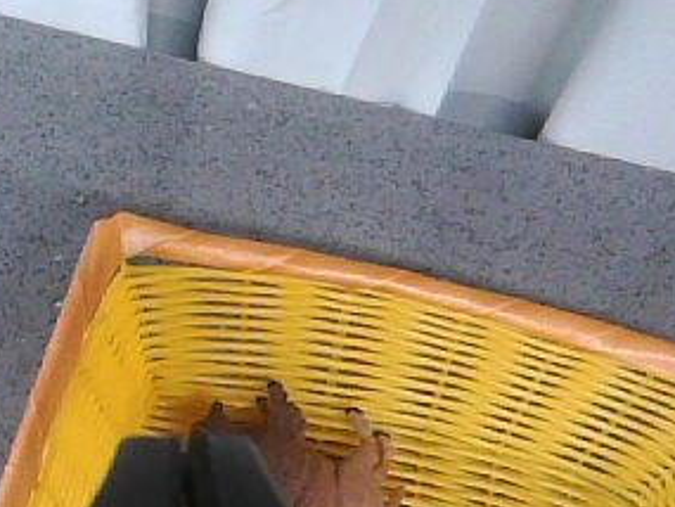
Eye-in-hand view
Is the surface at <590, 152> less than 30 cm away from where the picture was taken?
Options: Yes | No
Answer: No
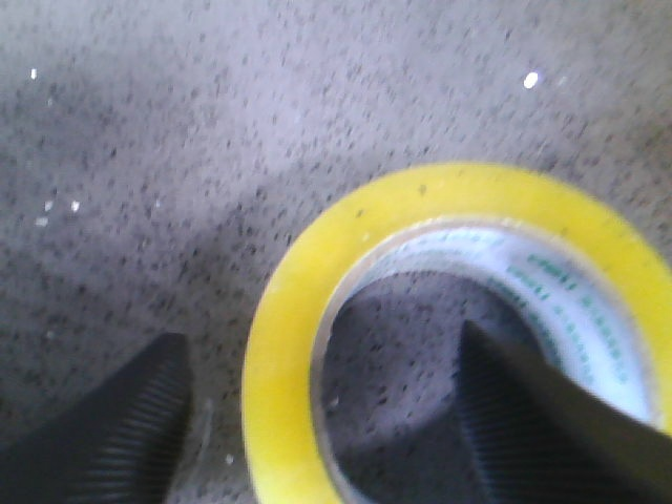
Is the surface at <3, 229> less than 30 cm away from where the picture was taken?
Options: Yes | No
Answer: Yes
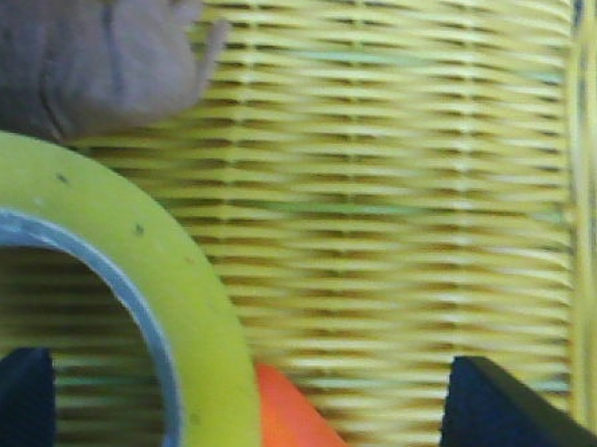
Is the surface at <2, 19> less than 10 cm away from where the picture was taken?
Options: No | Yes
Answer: No
